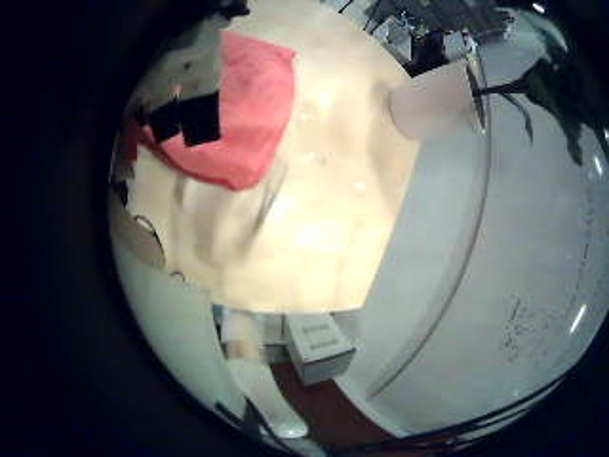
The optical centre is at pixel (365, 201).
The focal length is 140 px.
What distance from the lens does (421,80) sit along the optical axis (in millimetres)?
249

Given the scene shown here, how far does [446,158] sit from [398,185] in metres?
0.63

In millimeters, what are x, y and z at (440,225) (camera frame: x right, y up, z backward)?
(417, -136, -732)

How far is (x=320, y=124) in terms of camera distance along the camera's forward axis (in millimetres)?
248

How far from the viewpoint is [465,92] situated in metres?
0.19

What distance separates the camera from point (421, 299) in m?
0.66

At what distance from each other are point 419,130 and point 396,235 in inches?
28.44

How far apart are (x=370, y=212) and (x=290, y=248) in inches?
7.85

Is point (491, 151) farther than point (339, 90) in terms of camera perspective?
Yes

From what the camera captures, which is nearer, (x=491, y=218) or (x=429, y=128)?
(x=429, y=128)

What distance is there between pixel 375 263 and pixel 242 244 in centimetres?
33.7

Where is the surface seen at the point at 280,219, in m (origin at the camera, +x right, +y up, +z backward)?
(-0.152, -0.034, -0.233)

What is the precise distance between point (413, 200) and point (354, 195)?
67.9cm

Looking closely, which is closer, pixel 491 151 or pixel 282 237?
pixel 282 237

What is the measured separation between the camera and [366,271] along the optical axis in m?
0.38

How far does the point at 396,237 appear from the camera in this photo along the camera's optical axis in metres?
0.92

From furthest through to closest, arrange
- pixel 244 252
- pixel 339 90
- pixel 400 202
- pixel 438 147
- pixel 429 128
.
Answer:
pixel 438 147, pixel 400 202, pixel 429 128, pixel 339 90, pixel 244 252

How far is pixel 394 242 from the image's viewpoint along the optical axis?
914 mm

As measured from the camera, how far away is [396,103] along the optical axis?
12.40 inches

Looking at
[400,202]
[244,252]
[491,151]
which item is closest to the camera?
[244,252]

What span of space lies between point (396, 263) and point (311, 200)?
776 millimetres

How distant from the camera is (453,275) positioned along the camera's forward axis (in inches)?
23.49

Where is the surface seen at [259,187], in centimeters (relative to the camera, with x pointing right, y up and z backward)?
(-17.7, 2.3, -20.4)
